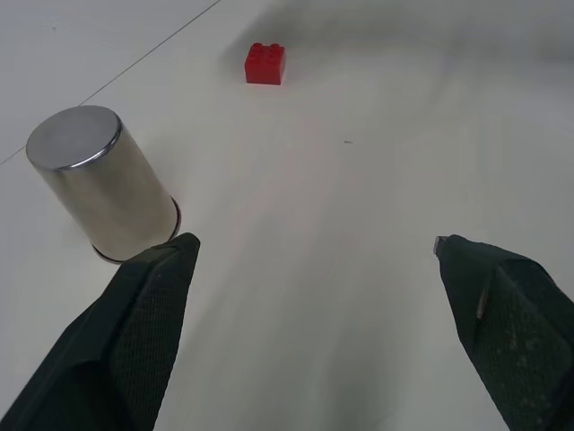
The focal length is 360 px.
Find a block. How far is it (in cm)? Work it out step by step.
Position in the image: (265, 60)
Edges: (245, 63), (284, 65)
Size in the image = √((284 − 245)² + (65 − 63)²) = 39 px
True size ≈ 3.1 cm
Distance = focal length × true size / size in the image = 360 × 3.1 / 39 = 28.6 cm
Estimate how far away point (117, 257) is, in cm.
20.8
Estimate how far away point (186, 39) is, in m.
0.324
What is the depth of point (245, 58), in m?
0.303
